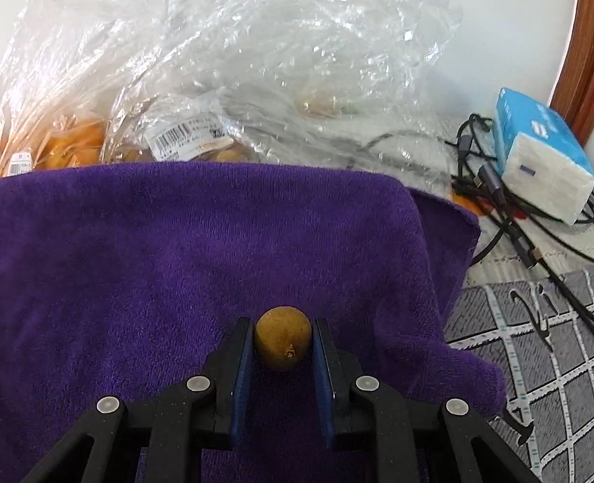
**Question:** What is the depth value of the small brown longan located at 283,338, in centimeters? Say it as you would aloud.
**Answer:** Ten centimetres

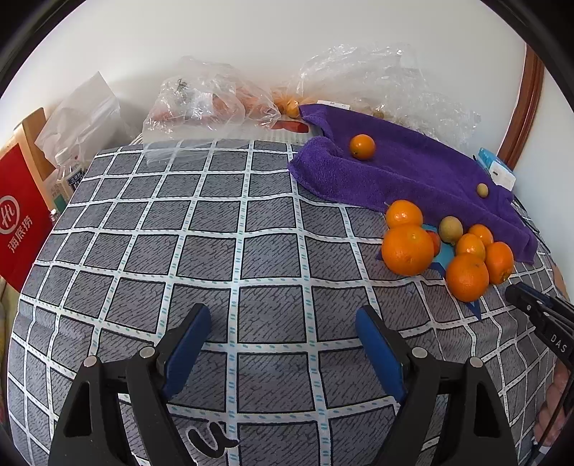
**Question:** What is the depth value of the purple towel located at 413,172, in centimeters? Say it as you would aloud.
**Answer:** Twenty-five centimetres

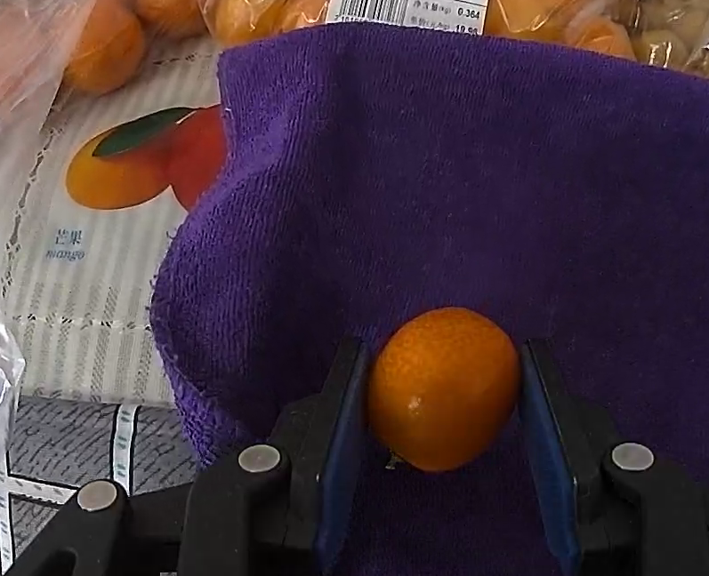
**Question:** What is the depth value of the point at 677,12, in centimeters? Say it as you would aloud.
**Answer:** Seventeen centimetres

